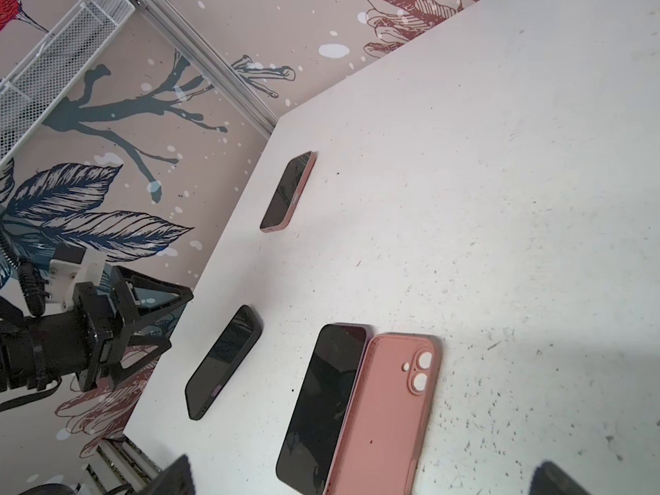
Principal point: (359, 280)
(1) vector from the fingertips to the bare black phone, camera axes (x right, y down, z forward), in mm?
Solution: [-35, 64, 233]
